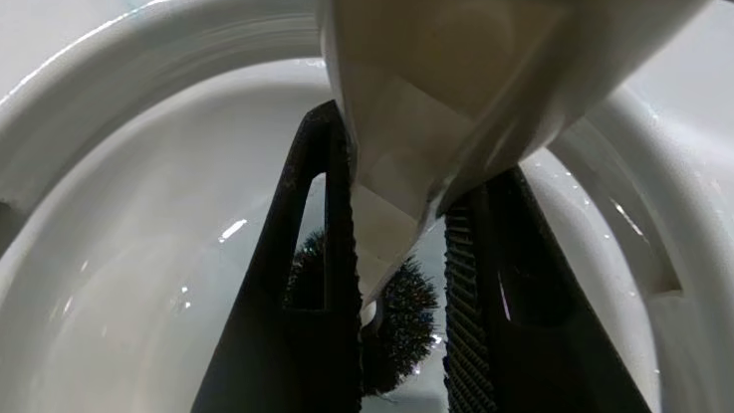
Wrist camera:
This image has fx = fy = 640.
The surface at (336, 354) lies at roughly 3.0 in from the camera.
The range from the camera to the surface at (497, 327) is 3.2 in.
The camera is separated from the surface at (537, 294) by 3.4 in.
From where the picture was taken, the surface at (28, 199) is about 9.8 in away.
